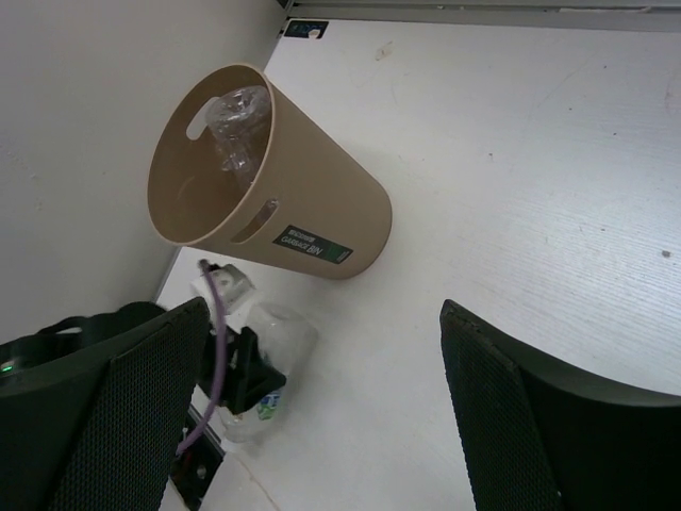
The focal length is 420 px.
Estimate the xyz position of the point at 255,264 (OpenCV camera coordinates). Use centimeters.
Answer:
(-14.0, 0.5, 68.8)

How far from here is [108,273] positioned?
822 millimetres

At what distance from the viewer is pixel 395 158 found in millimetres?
578

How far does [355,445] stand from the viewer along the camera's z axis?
51.0cm

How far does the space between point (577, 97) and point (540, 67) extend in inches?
2.51

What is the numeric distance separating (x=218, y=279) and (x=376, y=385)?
234 mm

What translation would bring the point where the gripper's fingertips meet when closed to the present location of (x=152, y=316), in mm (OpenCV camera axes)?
(-158, 31, 214)

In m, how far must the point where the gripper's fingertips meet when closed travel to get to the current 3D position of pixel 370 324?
0.396

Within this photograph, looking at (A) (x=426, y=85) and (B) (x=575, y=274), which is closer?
(B) (x=575, y=274)

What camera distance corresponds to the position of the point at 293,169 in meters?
0.379

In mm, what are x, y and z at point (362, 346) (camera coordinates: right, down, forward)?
(28, 109, 538)

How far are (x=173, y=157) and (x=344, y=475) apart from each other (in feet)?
1.418

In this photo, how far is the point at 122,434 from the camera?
92 millimetres

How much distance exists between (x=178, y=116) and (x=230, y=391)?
1.023 ft

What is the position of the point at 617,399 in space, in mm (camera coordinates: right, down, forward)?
(42, 21, 62)

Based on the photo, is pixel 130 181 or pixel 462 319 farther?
pixel 130 181

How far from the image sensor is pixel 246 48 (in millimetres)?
838

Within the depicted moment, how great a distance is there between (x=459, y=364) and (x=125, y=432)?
8.9cm

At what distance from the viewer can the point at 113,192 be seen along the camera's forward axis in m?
0.764

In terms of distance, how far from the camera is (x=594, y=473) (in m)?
0.060

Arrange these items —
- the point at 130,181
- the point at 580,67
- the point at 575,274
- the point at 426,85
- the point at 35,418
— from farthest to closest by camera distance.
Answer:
the point at 130,181
the point at 426,85
the point at 580,67
the point at 575,274
the point at 35,418

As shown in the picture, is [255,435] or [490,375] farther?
[255,435]

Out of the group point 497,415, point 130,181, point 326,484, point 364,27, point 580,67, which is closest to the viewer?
point 497,415

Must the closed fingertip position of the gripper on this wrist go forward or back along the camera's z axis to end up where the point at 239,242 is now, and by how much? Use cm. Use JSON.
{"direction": "forward", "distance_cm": 24.5}

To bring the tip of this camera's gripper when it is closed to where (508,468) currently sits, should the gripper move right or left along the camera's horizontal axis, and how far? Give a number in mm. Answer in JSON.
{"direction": "right", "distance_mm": 41}

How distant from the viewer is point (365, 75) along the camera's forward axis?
2.131 feet

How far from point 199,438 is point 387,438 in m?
0.338
